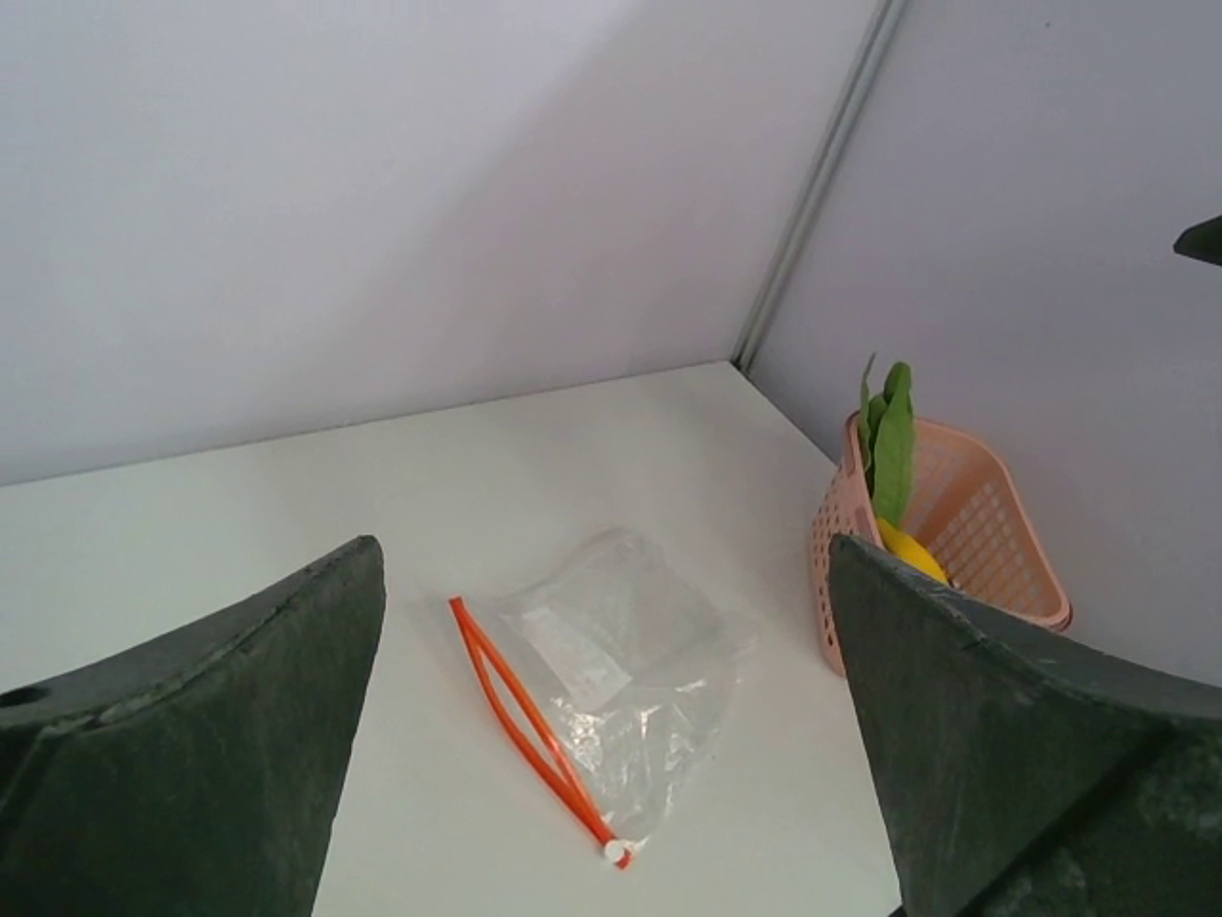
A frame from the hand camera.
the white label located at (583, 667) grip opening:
41 mm
